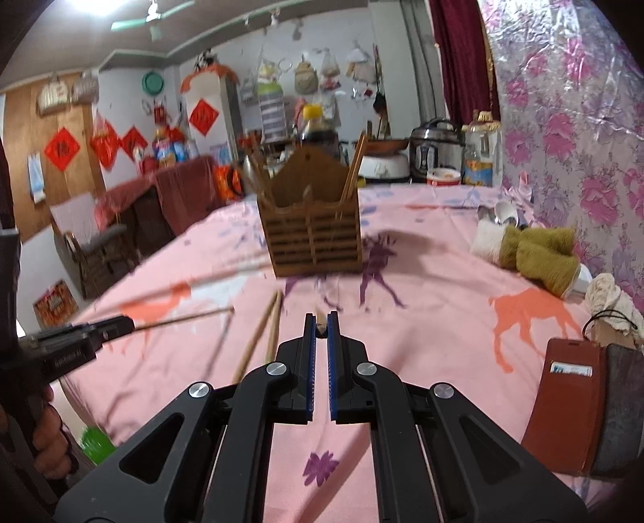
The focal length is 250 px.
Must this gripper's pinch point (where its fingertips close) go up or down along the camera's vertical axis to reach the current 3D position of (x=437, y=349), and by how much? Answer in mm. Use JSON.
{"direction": "down", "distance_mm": 60}

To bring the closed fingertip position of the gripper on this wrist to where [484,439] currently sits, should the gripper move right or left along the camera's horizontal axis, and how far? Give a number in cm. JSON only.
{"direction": "right", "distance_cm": 4.2}

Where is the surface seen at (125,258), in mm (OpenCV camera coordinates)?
(-1784, 14, 1730)

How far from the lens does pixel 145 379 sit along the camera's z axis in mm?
222

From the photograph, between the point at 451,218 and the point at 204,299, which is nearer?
the point at 204,299

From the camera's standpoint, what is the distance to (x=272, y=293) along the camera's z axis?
1.201 feet

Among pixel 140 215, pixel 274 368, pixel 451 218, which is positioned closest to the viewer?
pixel 274 368

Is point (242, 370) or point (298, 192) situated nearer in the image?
point (242, 370)

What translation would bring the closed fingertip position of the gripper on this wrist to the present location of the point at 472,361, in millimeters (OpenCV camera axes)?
(151, 69, 72)

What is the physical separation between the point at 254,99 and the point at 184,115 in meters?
1.014

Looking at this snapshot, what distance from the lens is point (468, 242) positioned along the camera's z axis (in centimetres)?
40.5

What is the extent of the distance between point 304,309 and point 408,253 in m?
0.200

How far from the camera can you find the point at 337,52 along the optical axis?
1.906 metres

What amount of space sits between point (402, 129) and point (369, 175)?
153.2 centimetres

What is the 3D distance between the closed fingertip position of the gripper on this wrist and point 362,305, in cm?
19.4

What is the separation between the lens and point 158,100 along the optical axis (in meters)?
2.161

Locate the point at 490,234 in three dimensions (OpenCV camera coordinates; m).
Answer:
(0.270, -0.037, 0.329)

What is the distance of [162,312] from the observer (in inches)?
13.70

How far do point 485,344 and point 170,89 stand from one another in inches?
147.61

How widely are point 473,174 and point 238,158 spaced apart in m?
2.387

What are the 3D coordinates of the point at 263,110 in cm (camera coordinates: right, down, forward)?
(-56.5, -140.7, 203.3)

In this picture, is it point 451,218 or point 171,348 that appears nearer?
point 171,348

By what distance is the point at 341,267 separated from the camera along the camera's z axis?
15.06 inches

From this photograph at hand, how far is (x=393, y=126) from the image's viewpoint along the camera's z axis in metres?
2.071

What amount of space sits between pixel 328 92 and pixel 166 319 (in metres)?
2.587

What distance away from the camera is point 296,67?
205.1cm

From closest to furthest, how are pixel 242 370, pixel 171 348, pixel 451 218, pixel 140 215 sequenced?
pixel 242 370 < pixel 171 348 < pixel 451 218 < pixel 140 215
